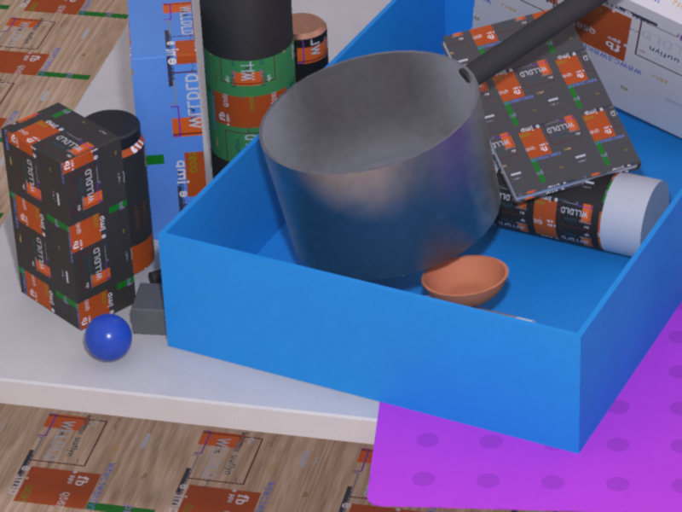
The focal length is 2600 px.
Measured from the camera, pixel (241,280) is 2.28 meters away.
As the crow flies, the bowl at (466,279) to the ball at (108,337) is 0.32 meters.
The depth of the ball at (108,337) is 2.32 meters.
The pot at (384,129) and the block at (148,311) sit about 0.28 meters from each other.
